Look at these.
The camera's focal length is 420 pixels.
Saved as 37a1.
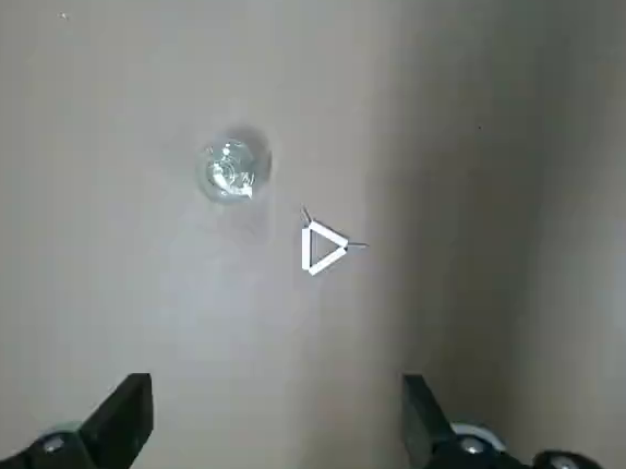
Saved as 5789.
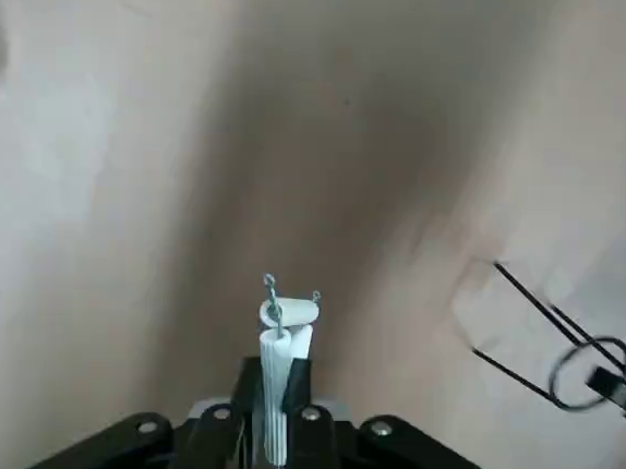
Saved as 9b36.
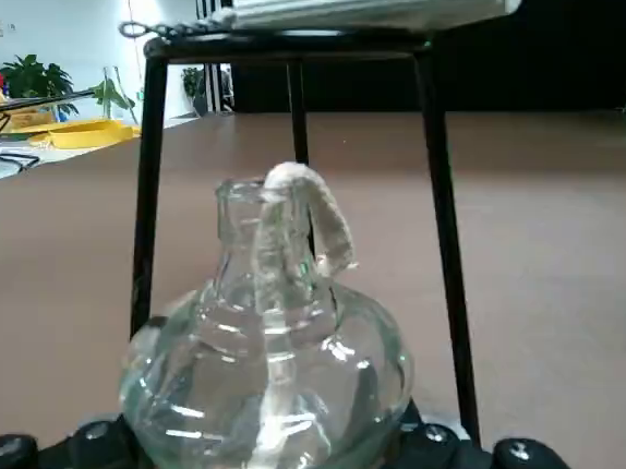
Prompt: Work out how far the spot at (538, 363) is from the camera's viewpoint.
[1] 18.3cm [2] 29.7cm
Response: 1

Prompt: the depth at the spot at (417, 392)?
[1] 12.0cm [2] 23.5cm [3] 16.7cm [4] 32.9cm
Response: 3

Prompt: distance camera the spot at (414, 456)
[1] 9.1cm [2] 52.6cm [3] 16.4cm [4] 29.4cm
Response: 1

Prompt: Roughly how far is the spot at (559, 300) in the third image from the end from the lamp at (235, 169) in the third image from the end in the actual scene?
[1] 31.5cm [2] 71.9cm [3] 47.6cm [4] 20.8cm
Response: 3

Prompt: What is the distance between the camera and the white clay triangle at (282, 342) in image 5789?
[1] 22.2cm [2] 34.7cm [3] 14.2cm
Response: 3

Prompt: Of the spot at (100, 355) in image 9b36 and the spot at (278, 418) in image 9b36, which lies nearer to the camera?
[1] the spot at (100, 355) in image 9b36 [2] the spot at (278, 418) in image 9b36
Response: 2

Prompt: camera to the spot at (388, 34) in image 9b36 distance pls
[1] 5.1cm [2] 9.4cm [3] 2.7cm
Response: 2

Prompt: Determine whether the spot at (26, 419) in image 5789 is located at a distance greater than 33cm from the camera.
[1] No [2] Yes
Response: 2

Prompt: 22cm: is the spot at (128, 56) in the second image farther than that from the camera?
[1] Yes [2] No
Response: 1

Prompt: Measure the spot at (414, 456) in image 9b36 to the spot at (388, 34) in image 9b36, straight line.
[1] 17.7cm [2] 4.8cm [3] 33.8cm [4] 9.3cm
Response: 4

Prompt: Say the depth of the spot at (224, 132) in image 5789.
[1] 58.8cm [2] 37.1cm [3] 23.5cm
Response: 2

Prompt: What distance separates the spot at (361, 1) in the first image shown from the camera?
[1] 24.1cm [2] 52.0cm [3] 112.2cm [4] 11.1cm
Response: 2

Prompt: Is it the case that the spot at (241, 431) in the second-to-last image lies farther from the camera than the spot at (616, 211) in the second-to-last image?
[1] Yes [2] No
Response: 2

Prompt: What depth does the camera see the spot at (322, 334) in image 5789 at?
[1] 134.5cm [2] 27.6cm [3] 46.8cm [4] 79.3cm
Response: 3

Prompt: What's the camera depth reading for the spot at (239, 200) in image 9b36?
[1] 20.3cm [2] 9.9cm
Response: 2

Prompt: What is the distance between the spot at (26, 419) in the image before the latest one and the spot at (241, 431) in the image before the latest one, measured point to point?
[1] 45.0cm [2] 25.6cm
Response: 1

